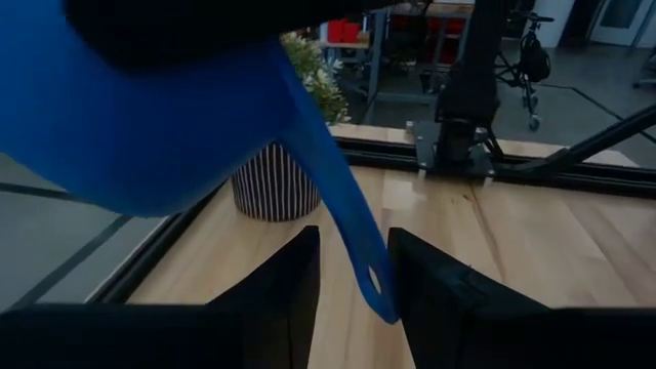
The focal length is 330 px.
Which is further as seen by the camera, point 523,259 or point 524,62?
point 524,62

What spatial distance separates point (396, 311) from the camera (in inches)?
3.99

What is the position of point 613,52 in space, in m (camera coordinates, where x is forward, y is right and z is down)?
(5.231, 4.513, -2.153)

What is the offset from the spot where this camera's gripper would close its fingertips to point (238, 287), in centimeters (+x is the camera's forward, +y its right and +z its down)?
(-4.5, -2.8, 0.0)

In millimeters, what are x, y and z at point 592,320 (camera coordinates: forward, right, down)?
(36, 29, 15)

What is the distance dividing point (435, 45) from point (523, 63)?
2.988 ft

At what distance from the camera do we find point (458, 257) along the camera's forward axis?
1.319 ft

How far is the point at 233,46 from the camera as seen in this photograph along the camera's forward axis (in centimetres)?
5.8

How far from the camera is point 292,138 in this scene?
0.248 ft

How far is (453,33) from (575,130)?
4.774 feet

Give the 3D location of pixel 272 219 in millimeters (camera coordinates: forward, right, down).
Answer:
(445, -78, 43)

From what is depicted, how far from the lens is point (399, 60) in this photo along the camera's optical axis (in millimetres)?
3502

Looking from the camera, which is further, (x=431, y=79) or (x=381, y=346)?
(x=431, y=79)

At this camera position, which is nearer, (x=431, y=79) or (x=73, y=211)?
(x=73, y=211)

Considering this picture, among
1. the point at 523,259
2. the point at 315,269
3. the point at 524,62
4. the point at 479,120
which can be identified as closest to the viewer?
the point at 315,269

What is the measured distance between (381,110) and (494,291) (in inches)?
118.12

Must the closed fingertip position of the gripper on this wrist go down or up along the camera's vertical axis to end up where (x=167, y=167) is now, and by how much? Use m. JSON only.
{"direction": "up", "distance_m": 0.023}

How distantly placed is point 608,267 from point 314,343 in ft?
1.198

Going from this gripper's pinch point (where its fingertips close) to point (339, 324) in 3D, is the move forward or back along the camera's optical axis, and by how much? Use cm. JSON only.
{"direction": "forward", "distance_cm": 20.9}

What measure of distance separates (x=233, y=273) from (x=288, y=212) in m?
0.111

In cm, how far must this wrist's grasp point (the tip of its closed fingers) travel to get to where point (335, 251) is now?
29.9

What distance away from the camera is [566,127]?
2.980 metres

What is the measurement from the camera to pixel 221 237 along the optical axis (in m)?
0.416

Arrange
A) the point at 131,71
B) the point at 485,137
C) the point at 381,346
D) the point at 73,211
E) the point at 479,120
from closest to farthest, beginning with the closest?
the point at 131,71
the point at 381,346
the point at 479,120
the point at 485,137
the point at 73,211

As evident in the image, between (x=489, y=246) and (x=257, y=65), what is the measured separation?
1.409 feet

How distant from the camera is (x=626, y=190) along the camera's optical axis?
1.747 ft

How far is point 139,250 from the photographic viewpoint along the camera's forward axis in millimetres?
368
